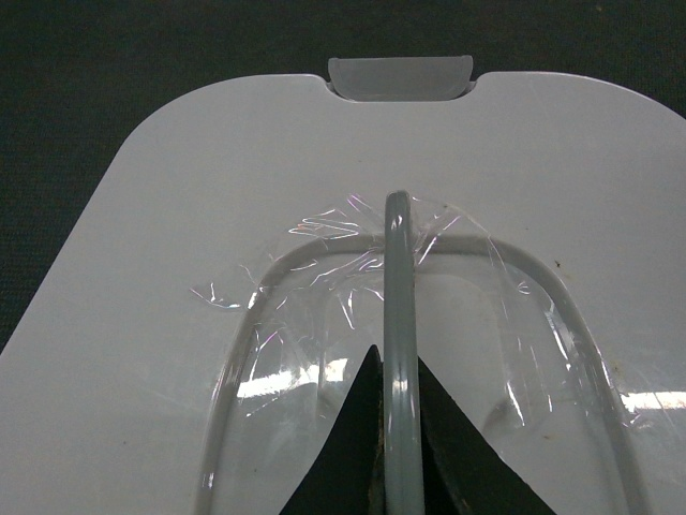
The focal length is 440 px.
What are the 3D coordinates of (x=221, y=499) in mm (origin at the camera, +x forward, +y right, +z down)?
(102, -30, 55)

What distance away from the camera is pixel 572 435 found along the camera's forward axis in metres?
0.104

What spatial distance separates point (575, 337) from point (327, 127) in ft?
0.388

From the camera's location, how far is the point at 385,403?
73 mm

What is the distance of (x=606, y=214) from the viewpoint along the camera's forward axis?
0.141 meters

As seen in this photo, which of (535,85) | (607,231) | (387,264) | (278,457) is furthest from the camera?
(535,85)

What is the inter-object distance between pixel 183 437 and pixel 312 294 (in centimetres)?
5.2

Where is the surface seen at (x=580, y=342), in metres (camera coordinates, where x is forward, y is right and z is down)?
(0.117, 0.063, 0.021)

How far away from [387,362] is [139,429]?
2.89 inches

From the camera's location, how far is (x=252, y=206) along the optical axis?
0.501 feet

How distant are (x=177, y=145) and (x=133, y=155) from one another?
0.018m

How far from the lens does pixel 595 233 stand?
0.450ft

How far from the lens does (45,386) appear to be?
0.118 metres

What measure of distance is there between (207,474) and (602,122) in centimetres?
18.3

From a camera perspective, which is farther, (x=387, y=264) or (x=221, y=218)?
(x=221, y=218)

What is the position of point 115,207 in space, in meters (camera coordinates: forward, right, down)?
(0.156, -0.085, -0.022)

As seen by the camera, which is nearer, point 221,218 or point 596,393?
point 596,393

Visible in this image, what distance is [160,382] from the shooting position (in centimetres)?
11.7

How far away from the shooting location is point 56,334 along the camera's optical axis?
0.127 m

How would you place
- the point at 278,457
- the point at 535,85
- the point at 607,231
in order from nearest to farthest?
the point at 278,457 → the point at 607,231 → the point at 535,85

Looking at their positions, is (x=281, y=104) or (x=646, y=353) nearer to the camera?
(x=646, y=353)

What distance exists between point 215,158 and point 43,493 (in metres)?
0.118

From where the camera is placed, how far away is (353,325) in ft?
0.408
